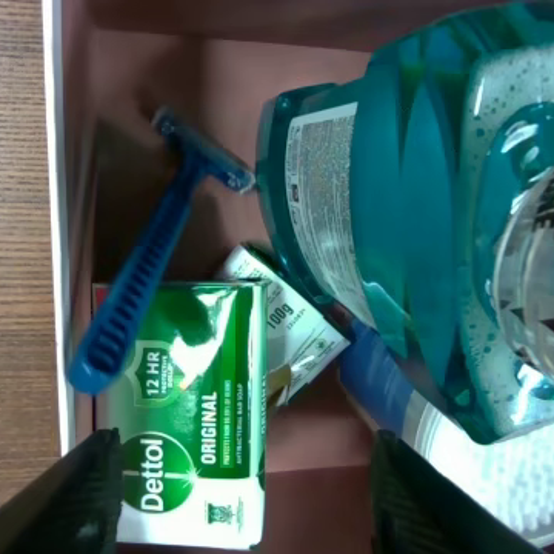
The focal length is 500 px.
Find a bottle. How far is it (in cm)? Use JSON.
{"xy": [403, 153], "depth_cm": 8.3}
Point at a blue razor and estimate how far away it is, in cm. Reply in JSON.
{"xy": [208, 160], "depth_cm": 19.2}
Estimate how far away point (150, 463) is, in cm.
15.5
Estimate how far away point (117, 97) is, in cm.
18.4
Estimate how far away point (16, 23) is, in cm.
17.3
